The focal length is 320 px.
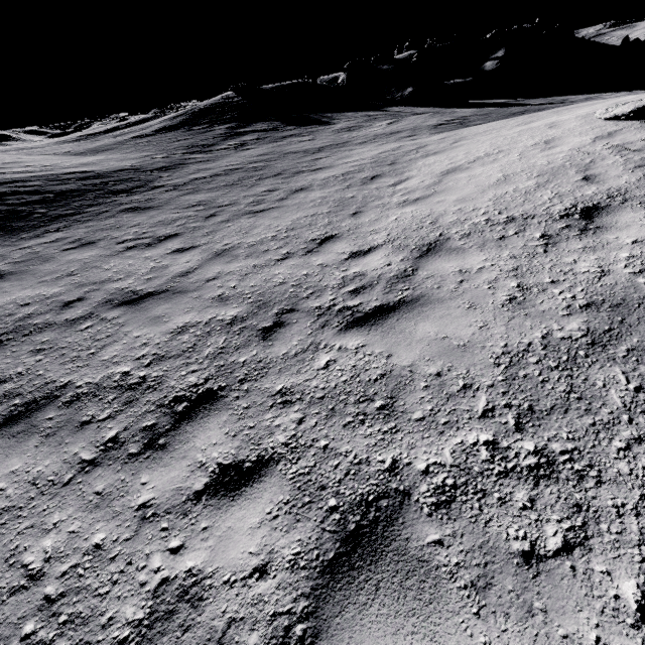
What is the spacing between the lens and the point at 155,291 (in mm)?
5750

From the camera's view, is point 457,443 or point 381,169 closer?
point 457,443

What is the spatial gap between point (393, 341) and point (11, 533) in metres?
3.78

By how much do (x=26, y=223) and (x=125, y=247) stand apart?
5057 millimetres

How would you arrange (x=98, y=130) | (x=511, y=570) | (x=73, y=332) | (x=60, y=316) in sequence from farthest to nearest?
1. (x=98, y=130)
2. (x=60, y=316)
3. (x=73, y=332)
4. (x=511, y=570)

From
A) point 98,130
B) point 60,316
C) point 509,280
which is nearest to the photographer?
point 509,280

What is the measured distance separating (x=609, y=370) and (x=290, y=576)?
116 inches

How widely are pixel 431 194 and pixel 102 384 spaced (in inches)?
272

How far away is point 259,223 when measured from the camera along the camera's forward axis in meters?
7.80

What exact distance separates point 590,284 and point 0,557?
587 cm

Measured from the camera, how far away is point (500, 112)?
15617 mm

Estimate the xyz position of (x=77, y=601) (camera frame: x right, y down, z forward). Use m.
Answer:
(-1.67, 1.90, 2.19)

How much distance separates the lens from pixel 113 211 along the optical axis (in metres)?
10.2

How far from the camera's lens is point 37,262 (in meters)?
7.45

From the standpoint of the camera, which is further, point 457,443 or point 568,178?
point 568,178

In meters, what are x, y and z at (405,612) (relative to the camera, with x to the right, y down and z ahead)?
(0.47, 1.64, 1.82)

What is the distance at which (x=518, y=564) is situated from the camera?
188cm

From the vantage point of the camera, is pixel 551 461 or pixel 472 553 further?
pixel 551 461

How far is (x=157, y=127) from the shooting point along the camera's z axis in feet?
82.7

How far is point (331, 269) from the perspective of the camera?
539 centimetres

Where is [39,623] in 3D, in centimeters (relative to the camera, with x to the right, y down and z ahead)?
(-186, 198, 212)

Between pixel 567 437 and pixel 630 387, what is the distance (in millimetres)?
716

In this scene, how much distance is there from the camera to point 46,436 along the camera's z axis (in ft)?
11.2
